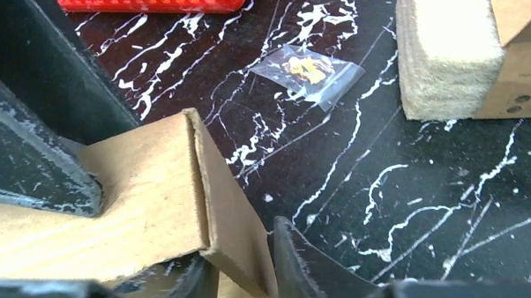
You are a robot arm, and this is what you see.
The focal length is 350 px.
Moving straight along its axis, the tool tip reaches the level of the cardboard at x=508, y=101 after 53 mm.
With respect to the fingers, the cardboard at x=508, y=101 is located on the right.
